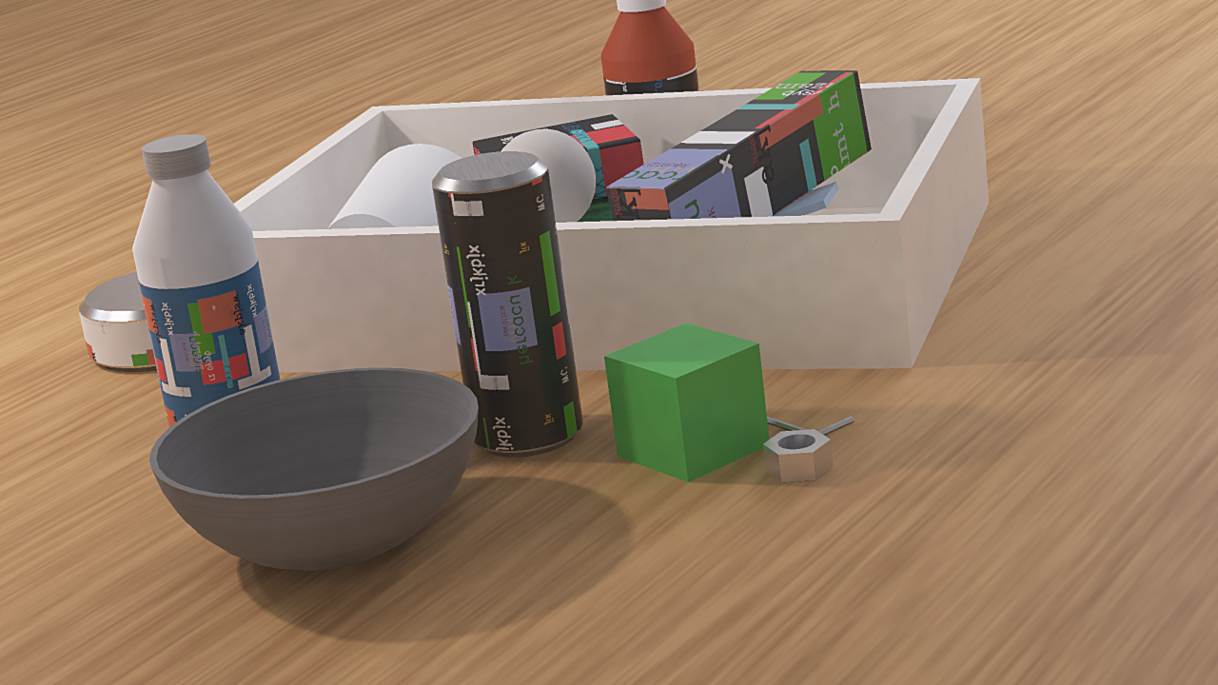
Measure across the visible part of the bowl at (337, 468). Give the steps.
True span ≈ 12.8 cm
Edge pixels: (164, 495), (471, 448)
Span in pixels = sqrt((471 - 164)^2 + (495 - 448)^2) = 311 px
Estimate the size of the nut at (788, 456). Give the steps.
True span ≈ 2.9 cm
Edge pixels: (764, 458), (831, 453)
Span in pixels = sqrt((831 - 764)^2 + (458 - 453)^2) = 67 px
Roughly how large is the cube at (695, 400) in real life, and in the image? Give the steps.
True span ≈ 6.9 cm
Edge pixels: (612, 412), (763, 392)
Span in pixels = sqrt((763 - 612)^2 + (412 - 392)^2) = 152 px
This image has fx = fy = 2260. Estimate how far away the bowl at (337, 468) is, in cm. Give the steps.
Distance from the camera = focal length * true span / span in pixels = 2260 * 12.8 / 311 = 93.0 cm
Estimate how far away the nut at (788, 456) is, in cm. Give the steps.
Distance from the camera = focal length * true span / span in pixels = 2260 * 2.9 / 67 = 97.8 cm
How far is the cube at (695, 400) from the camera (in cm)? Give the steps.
Distance from the camera = focal length * true span / span in pixels = 2260 * 6.9 / 152 = 102.6 cm
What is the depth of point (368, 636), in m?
0.89
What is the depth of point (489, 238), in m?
1.01
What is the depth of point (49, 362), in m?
1.26
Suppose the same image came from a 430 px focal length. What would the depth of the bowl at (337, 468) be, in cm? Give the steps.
Distance from the camera = focal length * true span / span in pixels = 430 * 12.8 / 311 = 17.7 cm
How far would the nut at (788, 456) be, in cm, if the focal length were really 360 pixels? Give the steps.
Distance from the camera = focal length * true span / span in pixels = 360 * 2.9 / 67 = 15.6 cm
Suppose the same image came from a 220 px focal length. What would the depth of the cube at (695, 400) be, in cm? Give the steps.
Distance from the camera = focal length * true span / span in pixels = 220 * 6.9 / 152 = 10.0 cm
